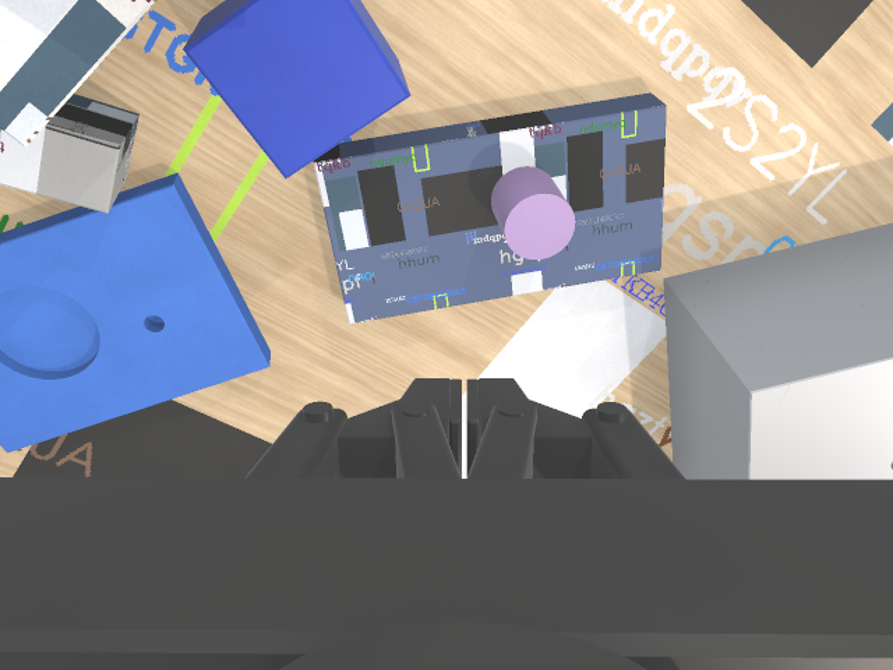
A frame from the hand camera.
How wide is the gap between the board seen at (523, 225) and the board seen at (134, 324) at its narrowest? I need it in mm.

37

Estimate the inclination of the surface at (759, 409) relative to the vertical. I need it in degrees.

90

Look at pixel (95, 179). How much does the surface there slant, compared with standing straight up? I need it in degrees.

90

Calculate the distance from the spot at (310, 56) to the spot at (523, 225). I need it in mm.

87

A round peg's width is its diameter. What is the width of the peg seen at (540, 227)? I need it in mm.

24

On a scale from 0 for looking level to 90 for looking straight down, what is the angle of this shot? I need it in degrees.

57

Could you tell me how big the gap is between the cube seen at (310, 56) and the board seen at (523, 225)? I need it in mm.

9

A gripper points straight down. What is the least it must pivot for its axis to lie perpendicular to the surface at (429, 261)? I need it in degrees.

0

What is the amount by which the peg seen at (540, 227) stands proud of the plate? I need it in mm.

25

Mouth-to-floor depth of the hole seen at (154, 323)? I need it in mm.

7

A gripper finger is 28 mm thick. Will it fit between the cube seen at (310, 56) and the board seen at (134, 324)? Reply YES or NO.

YES.

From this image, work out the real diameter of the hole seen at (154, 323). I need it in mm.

7

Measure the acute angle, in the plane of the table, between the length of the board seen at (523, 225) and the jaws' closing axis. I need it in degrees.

6

